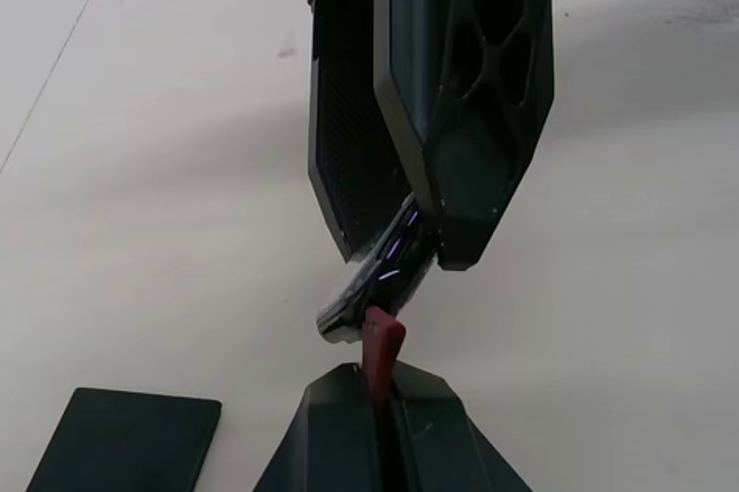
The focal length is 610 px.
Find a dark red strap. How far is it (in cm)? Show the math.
Location: (381, 338)
Edge pixels: (368, 390), (388, 313)
Size in the image = sqrt((388 - 368)**2 + (390 - 313)**2) = 80 px
Physical size ~ 1.1 cm
Depth = focal length * physical size / size in the image = 610 * 1.1 / 80 = 8.4 cm
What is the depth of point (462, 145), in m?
0.087
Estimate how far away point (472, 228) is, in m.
0.088
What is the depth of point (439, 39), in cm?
8.5
